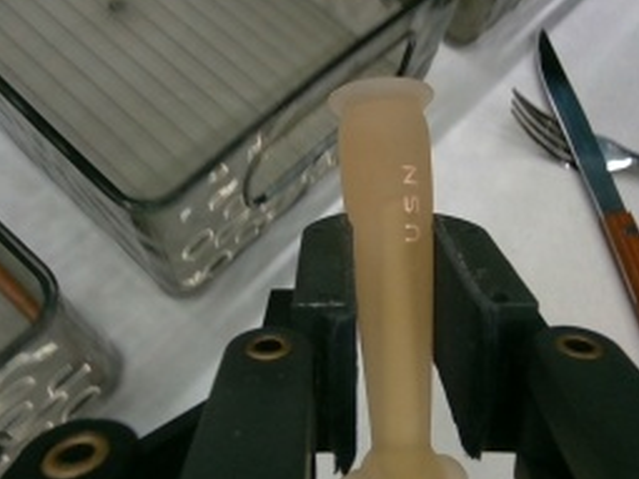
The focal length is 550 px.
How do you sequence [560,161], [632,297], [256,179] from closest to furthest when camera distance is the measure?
[256,179] < [632,297] < [560,161]

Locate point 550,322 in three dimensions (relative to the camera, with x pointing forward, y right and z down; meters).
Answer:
(0.214, 0.093, 0.033)

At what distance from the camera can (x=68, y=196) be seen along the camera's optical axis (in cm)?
20.9

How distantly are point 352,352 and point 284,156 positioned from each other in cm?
11.1

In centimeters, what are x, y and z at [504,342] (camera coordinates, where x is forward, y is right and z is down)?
(7.1, 2.5, 1.4)

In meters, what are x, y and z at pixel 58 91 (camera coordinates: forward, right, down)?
(0.232, -0.110, -0.063)

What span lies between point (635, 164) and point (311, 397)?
0.797ft

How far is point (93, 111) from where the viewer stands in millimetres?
231

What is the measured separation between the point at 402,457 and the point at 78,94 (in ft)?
0.69

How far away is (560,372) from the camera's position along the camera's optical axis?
63mm

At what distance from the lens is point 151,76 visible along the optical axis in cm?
24.1

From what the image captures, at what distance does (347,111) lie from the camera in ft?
0.30

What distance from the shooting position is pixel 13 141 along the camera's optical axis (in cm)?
21.8

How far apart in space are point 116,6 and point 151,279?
0.450 feet

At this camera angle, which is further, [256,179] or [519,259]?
[519,259]

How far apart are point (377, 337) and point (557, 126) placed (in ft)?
0.68

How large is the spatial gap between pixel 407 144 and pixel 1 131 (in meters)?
0.20

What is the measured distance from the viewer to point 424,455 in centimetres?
8.5

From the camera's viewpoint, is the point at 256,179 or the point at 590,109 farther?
the point at 590,109

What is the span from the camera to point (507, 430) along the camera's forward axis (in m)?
0.08

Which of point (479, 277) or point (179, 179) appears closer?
point (479, 277)

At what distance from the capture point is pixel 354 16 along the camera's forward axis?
0.844ft

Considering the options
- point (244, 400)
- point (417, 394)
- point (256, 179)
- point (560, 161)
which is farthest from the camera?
point (560, 161)
